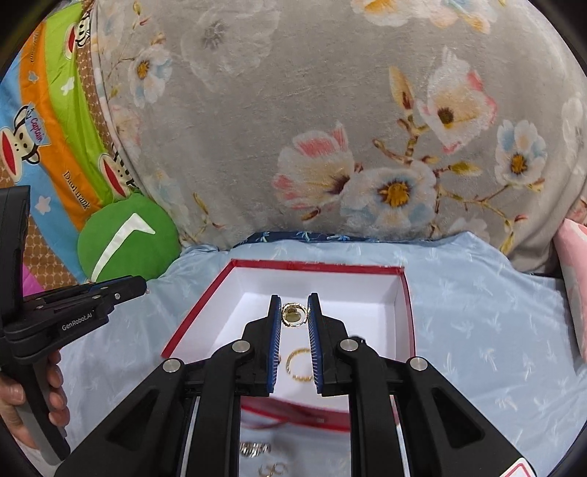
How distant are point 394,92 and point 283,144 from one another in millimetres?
234

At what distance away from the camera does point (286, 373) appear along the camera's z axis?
31.3 centimetres

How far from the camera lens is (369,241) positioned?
495mm

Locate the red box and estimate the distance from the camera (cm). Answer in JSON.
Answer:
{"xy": [190, 323], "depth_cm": 32.6}

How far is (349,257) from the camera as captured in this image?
469 mm

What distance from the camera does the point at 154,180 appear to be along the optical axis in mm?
562

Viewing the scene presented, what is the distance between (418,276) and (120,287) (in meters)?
0.484

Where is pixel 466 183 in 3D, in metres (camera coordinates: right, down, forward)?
(0.358, -0.132, 0.363)

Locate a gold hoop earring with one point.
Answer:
(294, 316)

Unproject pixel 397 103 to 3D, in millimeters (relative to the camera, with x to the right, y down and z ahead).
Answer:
(178, -248, 309)

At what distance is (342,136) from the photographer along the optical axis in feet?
1.241

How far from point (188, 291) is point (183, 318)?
8.3 centimetres

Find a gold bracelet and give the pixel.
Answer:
[299, 365]

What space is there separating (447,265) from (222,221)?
1.857 feet

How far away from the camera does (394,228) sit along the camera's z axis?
1.612ft

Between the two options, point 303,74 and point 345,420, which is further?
point 303,74

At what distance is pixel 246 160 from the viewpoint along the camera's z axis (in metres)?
0.456

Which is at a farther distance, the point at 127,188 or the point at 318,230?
the point at 127,188

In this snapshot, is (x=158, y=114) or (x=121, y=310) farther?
(x=121, y=310)

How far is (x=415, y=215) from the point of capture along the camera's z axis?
458 millimetres
